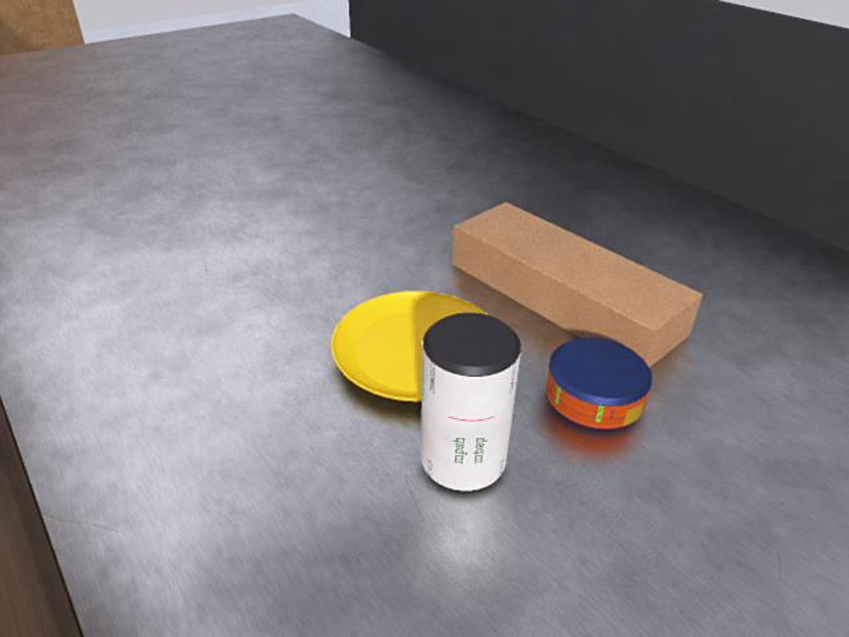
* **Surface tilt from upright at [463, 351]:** 90 deg
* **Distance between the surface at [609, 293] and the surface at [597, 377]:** 10 centimetres
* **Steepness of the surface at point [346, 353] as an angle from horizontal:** 20 deg
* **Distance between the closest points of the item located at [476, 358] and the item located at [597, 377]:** 6 centimetres
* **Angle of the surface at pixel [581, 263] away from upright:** 90 deg
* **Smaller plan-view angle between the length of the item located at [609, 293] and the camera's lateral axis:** 47 deg
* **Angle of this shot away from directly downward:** 53 deg
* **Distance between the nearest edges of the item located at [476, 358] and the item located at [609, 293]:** 16 centimetres
